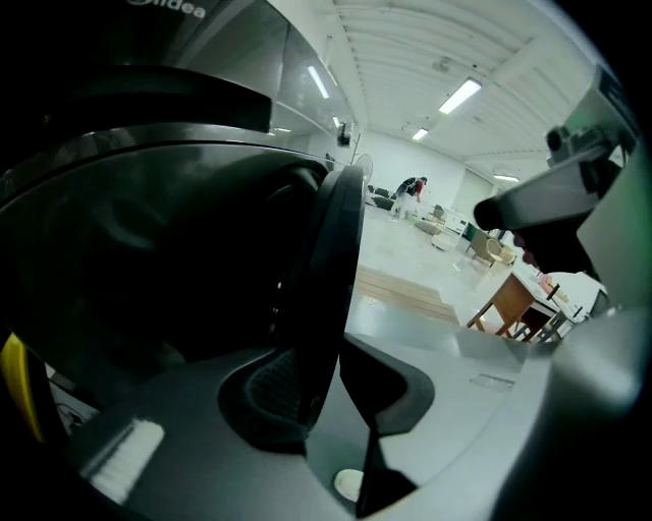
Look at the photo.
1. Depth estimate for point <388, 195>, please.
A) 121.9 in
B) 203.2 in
B
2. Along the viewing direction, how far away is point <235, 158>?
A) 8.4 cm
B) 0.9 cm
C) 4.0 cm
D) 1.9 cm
A
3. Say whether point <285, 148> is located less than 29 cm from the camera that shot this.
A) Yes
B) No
A
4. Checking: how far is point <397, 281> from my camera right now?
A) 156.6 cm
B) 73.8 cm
A
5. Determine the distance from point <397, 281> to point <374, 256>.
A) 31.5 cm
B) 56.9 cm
B
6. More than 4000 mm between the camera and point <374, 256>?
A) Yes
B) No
B
